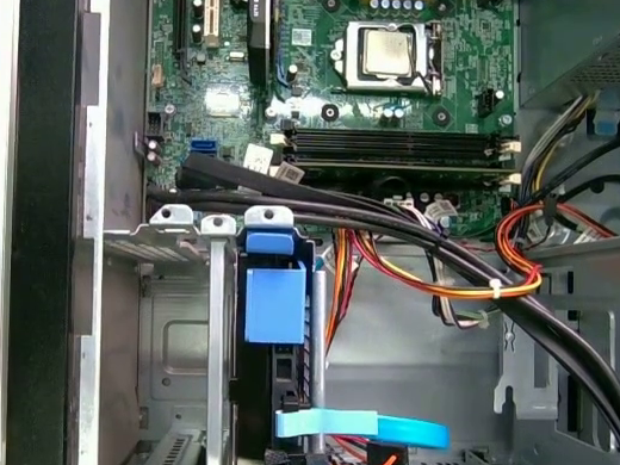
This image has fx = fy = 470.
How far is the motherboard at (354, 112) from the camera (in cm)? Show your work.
True size ≈ 24.5 cm
Edge pixels: (148, 112), (514, 112)
Apparent size = 514 - 148 = 366 px
Depth = focal length × true size / apparent size = 470 × 24.5 / 366 = 31.5 cm
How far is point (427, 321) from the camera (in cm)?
32.7
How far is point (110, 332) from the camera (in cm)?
24.6
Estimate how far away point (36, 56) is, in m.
0.150
